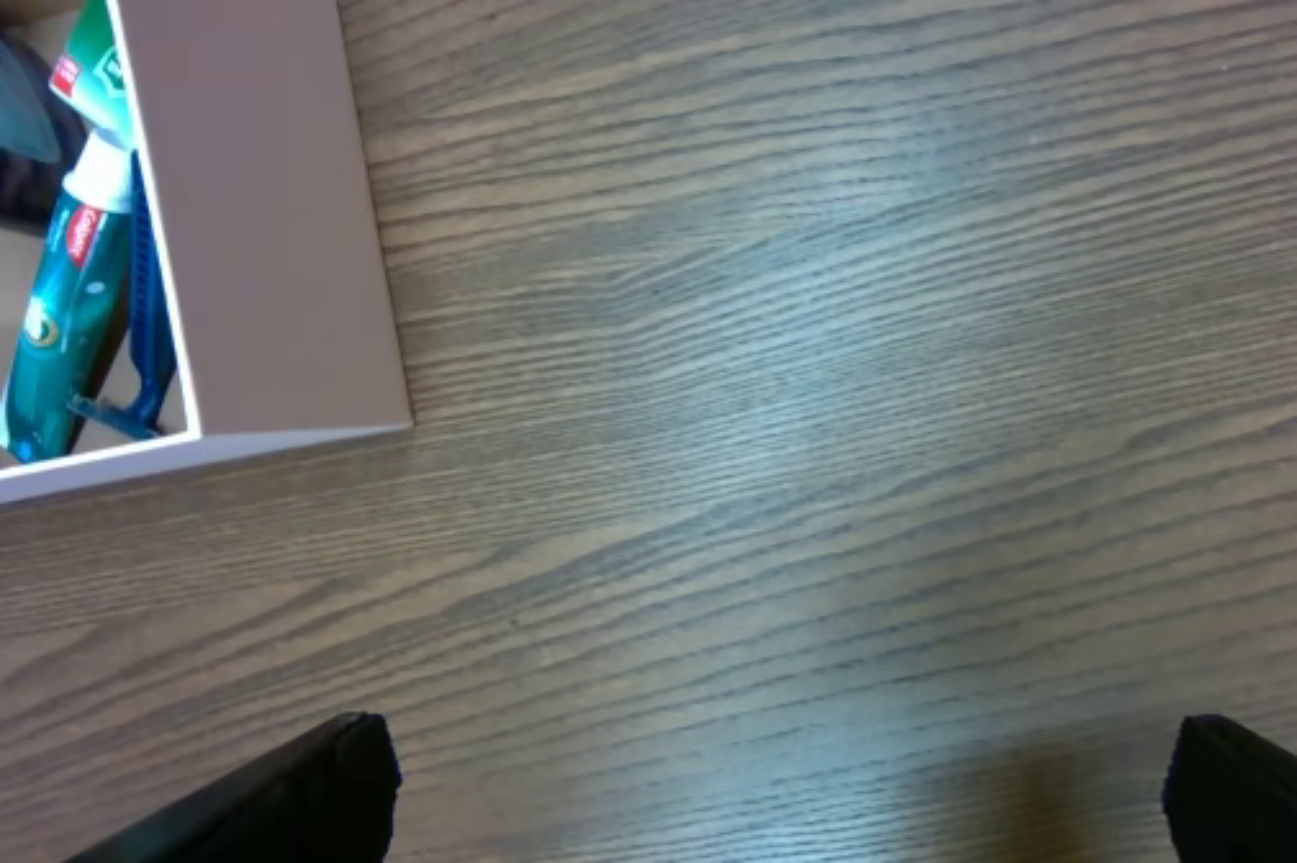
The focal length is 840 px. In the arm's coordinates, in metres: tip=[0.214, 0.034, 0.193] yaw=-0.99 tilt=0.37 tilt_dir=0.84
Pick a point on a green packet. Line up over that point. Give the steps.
Green packet: at (88, 78)
Where the gripper would land: (828, 518)
Gap right in the image ~ -0.258 m
Gap up in the image ~ 0.152 m
Image right, in the arm's axes = (cos(yaw), sin(yaw)) = (cos(-0.99), sin(-0.99)) = (0.549, -0.836)
Image up, in the arm's axes = (-sin(yaw), cos(yaw)) = (0.836, 0.549)
Move = gap right * image right + gap up * image up = -0.258 * (0.549, -0.836) + 0.152 * (0.836, 0.549) = (-0.015, 0.299) m
Target = tip + move = (0.214, 0.034) + (-0.015, 0.299) = (0.199, 0.333) m
Length of the move = sqrt((-0.015)**2 + 0.299**2) = 0.299 m
Lined up before the move (within 0.02 m)? 0.299 >= 0.02, so no
